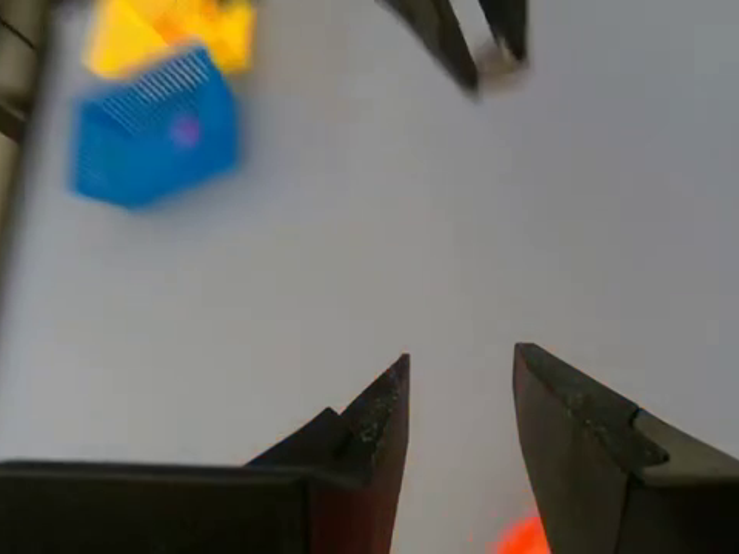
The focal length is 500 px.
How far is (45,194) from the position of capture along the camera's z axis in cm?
54.3

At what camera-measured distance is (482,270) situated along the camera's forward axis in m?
0.34

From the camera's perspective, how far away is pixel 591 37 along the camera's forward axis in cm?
35.9

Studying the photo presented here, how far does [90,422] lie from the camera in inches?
16.62

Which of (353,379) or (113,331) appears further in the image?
(113,331)

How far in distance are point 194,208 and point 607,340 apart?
355mm

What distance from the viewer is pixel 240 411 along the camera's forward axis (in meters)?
0.37

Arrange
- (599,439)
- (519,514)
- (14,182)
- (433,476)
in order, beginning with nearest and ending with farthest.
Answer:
(599,439)
(519,514)
(433,476)
(14,182)

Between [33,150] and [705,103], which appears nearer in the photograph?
[705,103]

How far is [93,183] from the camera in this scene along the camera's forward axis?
1.477 feet

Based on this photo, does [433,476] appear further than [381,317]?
No

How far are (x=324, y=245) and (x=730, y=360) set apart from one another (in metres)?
0.28

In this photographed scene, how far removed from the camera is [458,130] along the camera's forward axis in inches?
14.86

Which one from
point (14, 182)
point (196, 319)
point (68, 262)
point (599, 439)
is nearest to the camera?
point (599, 439)

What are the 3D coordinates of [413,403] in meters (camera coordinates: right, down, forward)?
(0.029, 0.083, 0.325)

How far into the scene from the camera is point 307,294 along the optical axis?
38.2 centimetres

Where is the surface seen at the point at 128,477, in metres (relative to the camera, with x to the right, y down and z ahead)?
(-0.017, 0.014, 0.036)

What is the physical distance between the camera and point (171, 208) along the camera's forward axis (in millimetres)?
467

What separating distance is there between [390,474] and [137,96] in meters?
0.52

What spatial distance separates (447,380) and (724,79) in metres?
0.27

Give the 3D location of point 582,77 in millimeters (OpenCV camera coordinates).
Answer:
(155, -145, 352)

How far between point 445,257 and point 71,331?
347 mm

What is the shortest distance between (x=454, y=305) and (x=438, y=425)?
0.261ft
